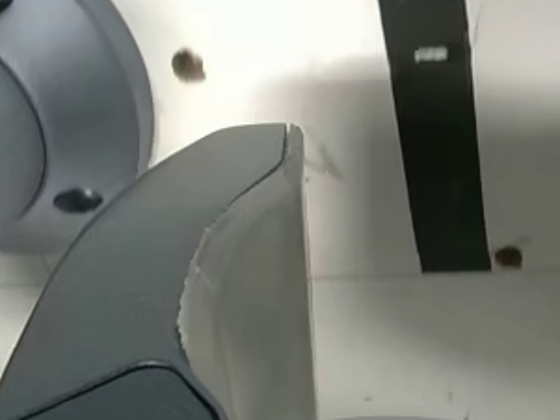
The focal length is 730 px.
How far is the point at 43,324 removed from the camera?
8.3cm

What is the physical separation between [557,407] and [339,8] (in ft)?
0.490

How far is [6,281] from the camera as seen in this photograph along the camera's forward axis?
254 mm

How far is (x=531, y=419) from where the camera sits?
24.0 centimetres

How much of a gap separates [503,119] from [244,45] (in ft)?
0.223

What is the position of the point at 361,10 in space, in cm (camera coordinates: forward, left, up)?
(17.3, -2.0, 4.8)

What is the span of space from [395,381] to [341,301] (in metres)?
0.038

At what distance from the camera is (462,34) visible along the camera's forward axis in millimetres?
171

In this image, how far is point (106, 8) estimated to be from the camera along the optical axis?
0.600ft

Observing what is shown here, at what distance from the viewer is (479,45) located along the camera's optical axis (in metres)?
0.172

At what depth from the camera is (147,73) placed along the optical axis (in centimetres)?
19.6

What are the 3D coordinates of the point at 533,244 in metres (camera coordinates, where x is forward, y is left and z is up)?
(0.201, -0.071, -0.010)

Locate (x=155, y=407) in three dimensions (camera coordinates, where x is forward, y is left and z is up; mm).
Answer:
(71, 12, -19)

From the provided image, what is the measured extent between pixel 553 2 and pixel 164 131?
0.350ft

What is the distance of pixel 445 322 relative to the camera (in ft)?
0.734

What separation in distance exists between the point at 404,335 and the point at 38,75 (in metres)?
0.133

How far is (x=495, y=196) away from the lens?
0.195m
